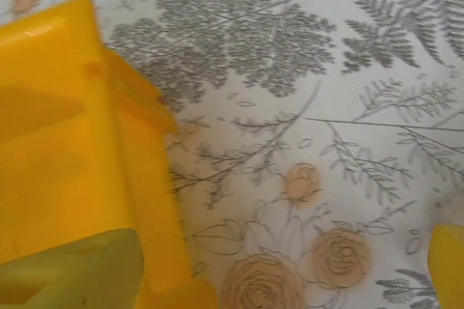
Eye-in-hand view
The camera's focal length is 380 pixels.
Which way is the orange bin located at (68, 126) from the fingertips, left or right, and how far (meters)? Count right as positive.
-0.120
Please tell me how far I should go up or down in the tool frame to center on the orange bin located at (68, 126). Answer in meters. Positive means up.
-0.031
